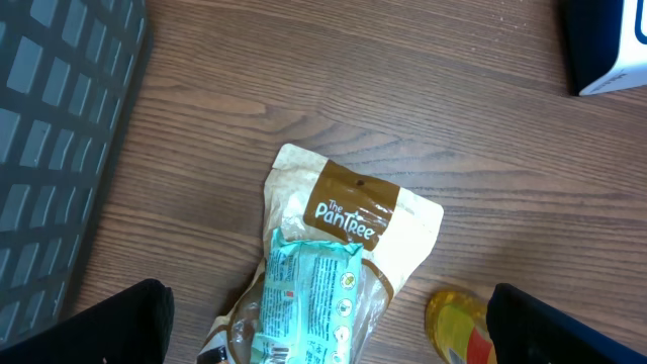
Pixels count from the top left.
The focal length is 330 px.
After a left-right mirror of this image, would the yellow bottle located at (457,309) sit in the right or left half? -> left
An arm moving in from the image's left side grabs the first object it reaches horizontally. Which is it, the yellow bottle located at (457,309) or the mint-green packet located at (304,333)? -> the mint-green packet
